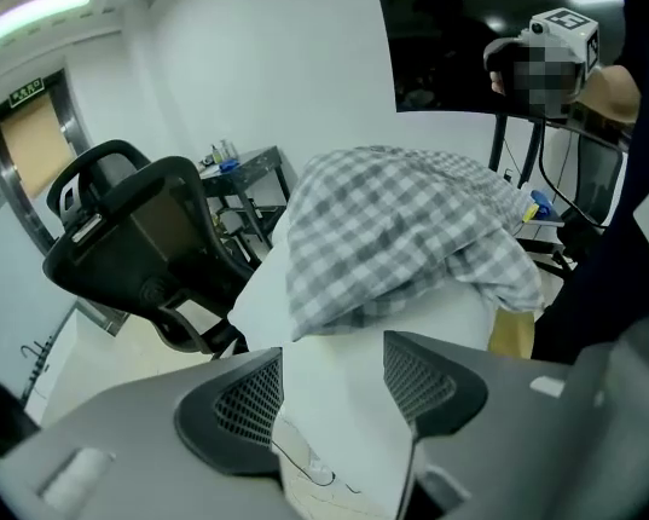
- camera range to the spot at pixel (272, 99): 950 millimetres.
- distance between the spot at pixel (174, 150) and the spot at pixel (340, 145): 1648 millimetres.
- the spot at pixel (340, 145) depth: 1065 millimetres.
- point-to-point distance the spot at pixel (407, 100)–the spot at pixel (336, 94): 595 millimetres.
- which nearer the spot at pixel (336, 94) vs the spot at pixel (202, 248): The spot at pixel (202, 248).
